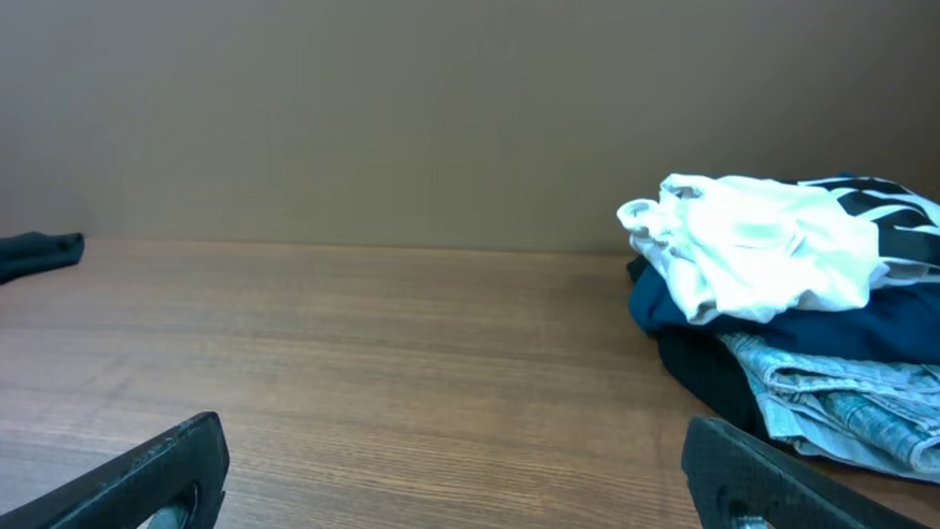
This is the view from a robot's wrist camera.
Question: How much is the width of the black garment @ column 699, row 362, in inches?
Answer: 1.6

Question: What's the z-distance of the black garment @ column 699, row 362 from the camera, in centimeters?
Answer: 36.9

